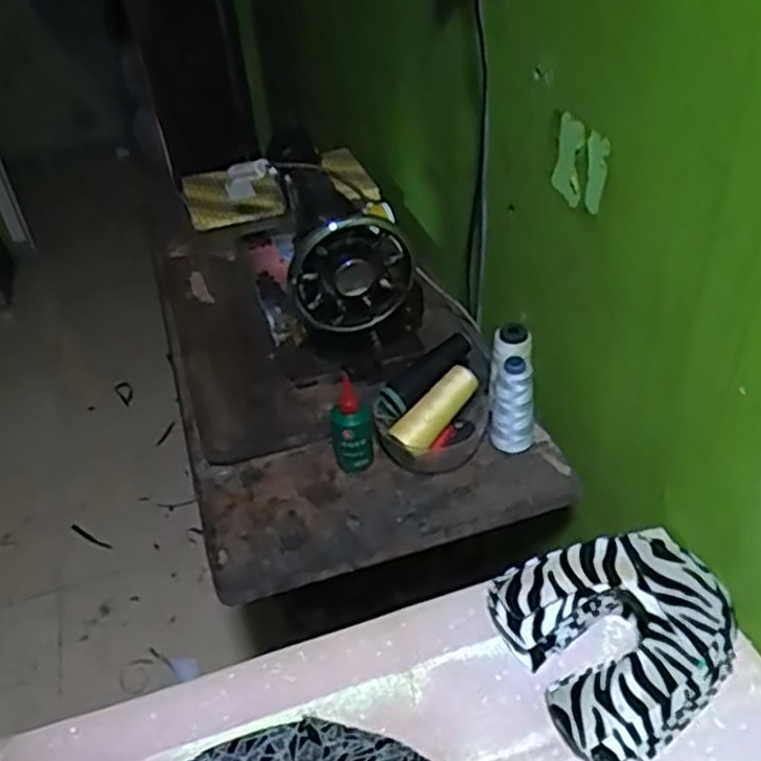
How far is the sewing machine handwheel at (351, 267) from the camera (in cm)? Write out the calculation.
Edge pixels: (288, 274), (414, 274)
Physical size ≈ 13.6 cm
Size in the image = 414 - 288 = 126 px
Focal length ≈ 790 px
Depth = focal length · physical size / size in the image = 790 · 13.6 / 126 = 85.3 cm
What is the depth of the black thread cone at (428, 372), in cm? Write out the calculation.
Edge pixels: (375, 416), (466, 338)
Physical size ≈ 13.2 cm
Size in the image = √((466 - 375)² + (416 - 338)²) = 120 px
Depth = focal length · physical size / size in the image = 790 · 13.2 / 120 = 86.9 cm
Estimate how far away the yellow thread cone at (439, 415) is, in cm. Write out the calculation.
Edge pixels: (402, 446), (475, 375)
Physical size ≈ 10.7 cm
Size in the image = √((475 - 402)² + (446 - 375)²) = 102 px
Depth = focal length · physical size / size in the image = 790 · 10.7 / 102 = 82.9 cm
